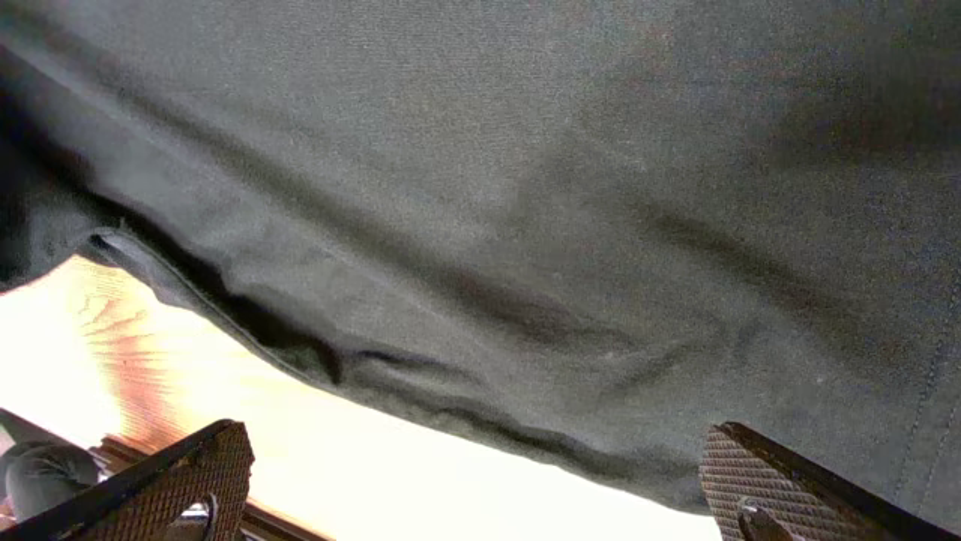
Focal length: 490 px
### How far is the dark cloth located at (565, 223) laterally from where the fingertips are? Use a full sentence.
Measured left/right from the fingertips, the dark cloth located at (565, 223) sits 1.1 in to the right.

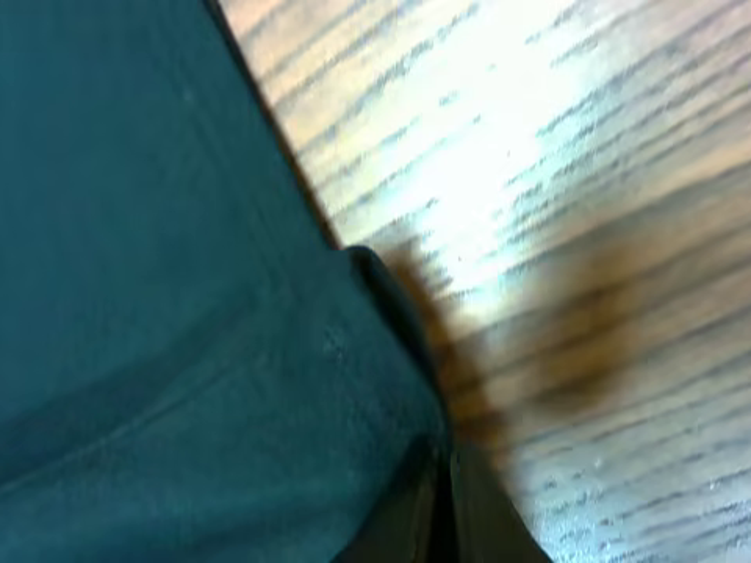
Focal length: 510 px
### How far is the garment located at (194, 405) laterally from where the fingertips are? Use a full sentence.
Measured left/right from the fingertips, the garment located at (194, 405) sits 2.6 in to the left.

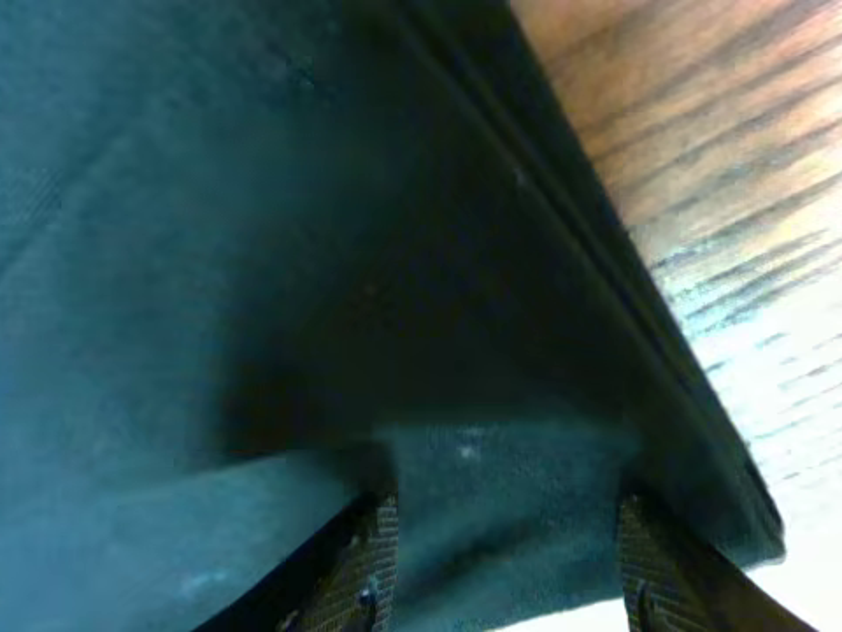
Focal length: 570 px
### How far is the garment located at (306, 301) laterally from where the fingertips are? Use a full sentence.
Measured left/right from the fingertips, the garment located at (306, 301) sits 1.2 in to the left.

